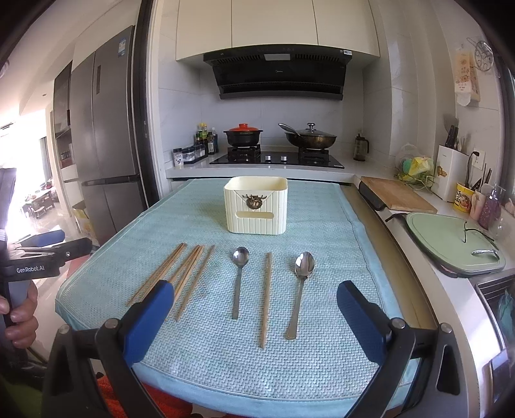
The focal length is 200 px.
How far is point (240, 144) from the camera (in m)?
1.16
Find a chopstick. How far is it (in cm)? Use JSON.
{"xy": [269, 254], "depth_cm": 45.4}
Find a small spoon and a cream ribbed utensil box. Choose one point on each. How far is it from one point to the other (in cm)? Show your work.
Small spoon: pixel (240, 257), depth ≈ 42.7 cm
Cream ribbed utensil box: pixel (256, 202), depth ≈ 48.9 cm
Offset across the image ≈ 13.1 cm
Depth offset = 48.9 − 42.7 = 6.2 cm
Total distance = √(offset across the image² + depth offset²) = √(13.1² + 6.2²) = 14.5 cm
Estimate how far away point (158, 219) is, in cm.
63.8
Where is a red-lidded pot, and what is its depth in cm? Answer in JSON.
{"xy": [244, 135], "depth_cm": 112.2}
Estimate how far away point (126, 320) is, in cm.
6.9
